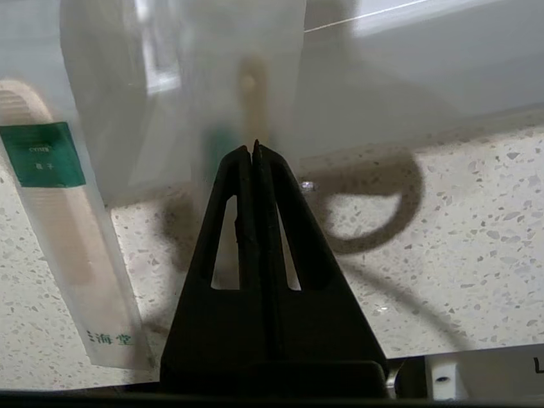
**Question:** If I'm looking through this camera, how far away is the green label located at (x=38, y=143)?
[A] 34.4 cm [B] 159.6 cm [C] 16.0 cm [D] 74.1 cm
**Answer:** [C]

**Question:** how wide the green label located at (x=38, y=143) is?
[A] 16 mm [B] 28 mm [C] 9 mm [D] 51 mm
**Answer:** [B]

